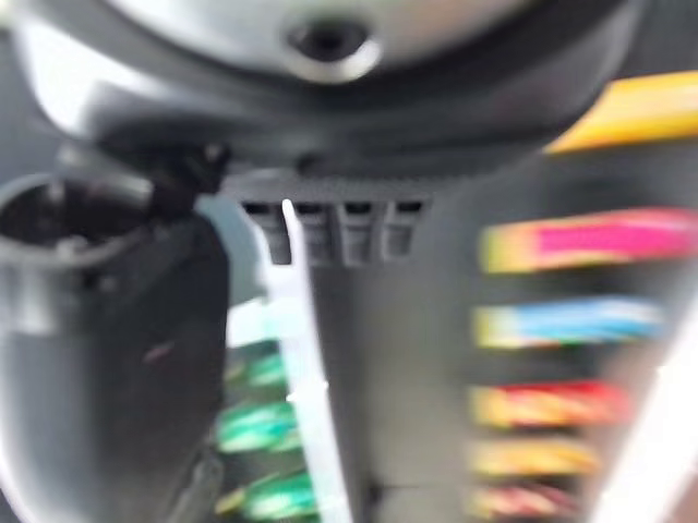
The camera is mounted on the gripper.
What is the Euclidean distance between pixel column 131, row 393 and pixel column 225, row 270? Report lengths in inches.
1.3 inches
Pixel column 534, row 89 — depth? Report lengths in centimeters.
5.0 centimeters
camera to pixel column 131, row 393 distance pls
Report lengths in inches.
2.5 inches
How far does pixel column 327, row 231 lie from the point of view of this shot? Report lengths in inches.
4.9 inches
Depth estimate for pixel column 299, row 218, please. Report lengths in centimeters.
11.3 centimeters
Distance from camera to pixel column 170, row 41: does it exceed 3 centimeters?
yes
